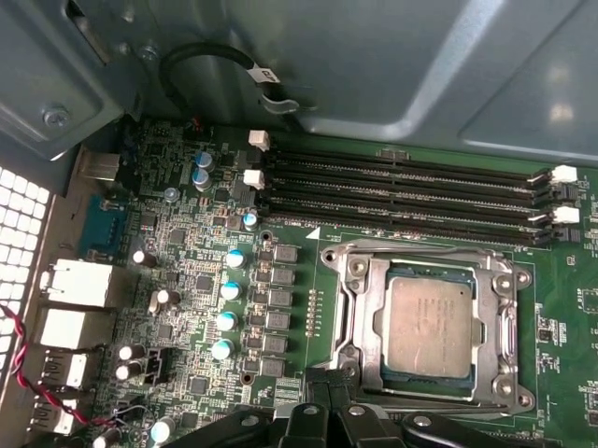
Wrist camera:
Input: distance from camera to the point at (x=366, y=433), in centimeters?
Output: 9.2
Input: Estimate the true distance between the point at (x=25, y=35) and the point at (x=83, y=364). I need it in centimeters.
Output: 12.2
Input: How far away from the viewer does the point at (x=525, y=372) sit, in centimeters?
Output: 17.0
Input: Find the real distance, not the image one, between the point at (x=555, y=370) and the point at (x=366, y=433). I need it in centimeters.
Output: 12.9
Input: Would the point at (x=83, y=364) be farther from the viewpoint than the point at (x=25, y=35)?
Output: Yes
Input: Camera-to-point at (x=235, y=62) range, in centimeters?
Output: 14.4
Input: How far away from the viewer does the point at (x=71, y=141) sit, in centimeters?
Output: 13.6
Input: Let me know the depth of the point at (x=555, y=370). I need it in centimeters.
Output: 17.0
